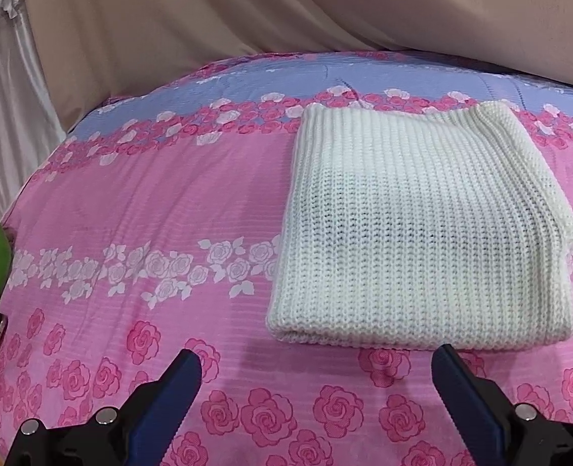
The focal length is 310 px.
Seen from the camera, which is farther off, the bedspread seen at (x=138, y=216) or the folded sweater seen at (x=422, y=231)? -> the bedspread
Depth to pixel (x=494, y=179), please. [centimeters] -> 19.9 centimeters
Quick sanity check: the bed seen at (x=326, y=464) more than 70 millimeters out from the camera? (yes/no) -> yes
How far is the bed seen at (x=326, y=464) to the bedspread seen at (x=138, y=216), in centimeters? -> 30.7 centimeters
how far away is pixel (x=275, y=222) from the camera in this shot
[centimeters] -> 28.8 centimeters
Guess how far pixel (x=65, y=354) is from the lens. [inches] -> 9.0 inches
